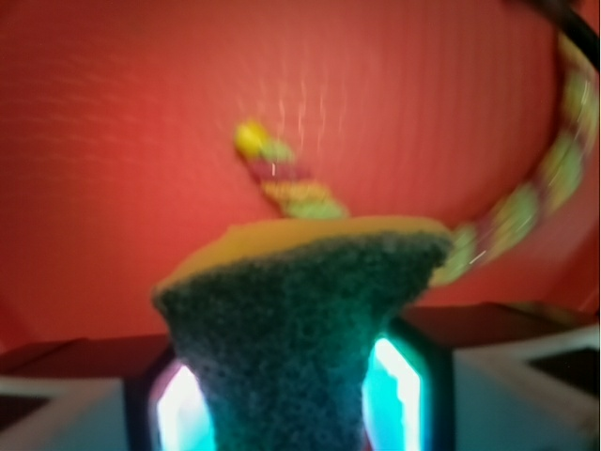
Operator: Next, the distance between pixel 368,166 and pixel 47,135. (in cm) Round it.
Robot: about 13 cm
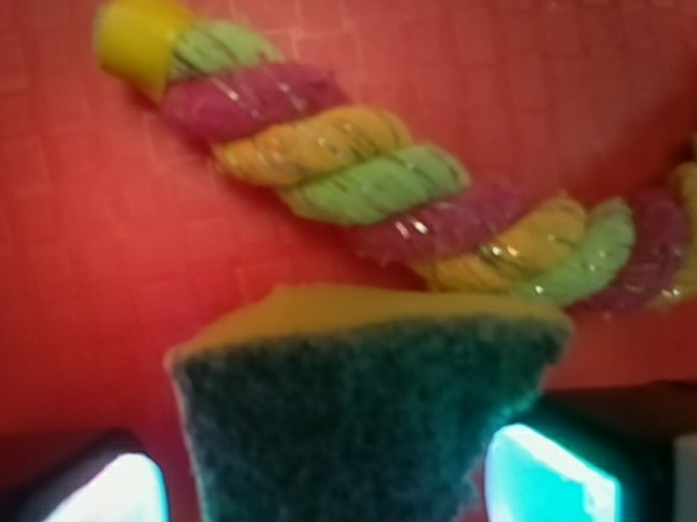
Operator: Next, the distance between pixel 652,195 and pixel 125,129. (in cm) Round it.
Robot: about 8 cm
